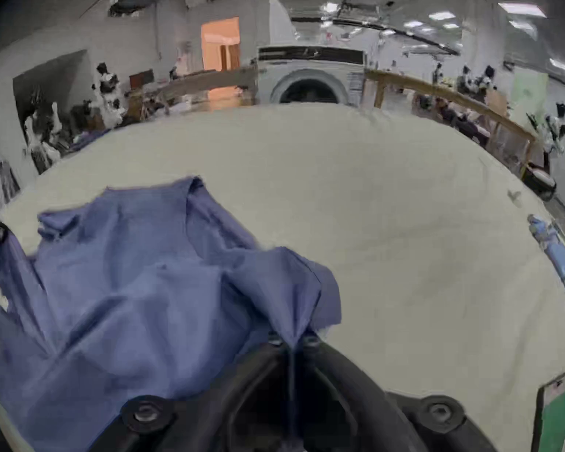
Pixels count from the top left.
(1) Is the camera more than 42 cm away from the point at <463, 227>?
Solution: no
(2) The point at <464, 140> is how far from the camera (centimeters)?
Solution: 48.0 cm
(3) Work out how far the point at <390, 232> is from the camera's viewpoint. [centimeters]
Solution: 18.4 cm
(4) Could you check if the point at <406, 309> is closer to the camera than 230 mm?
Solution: yes
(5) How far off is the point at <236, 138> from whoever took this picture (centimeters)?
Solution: 38.4 cm
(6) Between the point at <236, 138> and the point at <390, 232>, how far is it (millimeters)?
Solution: 331 mm
